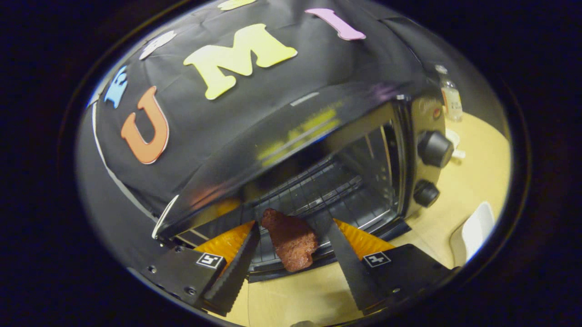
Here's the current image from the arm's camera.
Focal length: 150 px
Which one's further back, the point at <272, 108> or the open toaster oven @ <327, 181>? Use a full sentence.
Between the point at <272, 108> and the open toaster oven @ <327, 181>, the object deeper in the scene is the point at <272, 108>.
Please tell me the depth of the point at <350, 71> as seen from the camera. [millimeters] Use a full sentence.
The point at <350, 71> lies at roughly 412 mm from the camera.
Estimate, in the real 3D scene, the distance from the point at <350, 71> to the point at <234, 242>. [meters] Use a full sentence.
The point at <350, 71> and the point at <234, 242> sit about 0.636 m from each other.
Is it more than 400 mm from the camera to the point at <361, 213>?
No.
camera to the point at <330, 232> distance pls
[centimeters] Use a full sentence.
In camera coordinates, the point at <330, 232> has a depth of 13.6 cm.
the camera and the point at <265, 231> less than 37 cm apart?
Yes.
